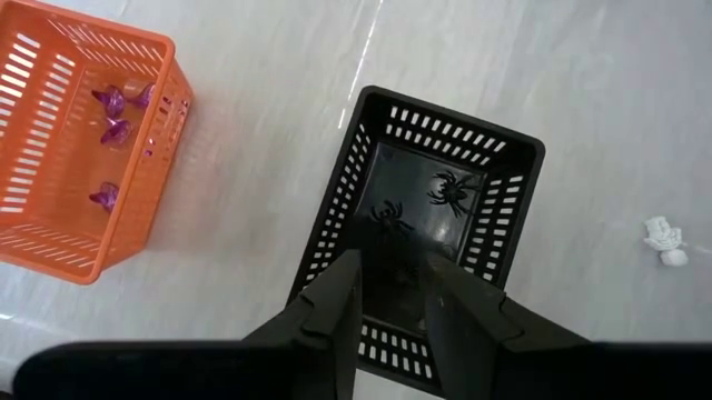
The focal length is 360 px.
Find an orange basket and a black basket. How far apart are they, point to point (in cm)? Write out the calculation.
Orange basket: at (72, 53), depth ≈ 25.6 cm
Black basket: at (436, 172), depth ≈ 25.7 cm
Difference in the image plane ≈ 27.4 cm
Depth difference = 25.7 − 25.6 = 0.1 cm
Distance = √(difference in the image plane² + depth difference²) = √(27.4² + 0.1²) = 27.4 cm
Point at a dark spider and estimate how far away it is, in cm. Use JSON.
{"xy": [451, 195], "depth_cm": 25.5}
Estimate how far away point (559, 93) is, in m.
0.262
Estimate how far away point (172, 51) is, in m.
0.212
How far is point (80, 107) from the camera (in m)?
0.265
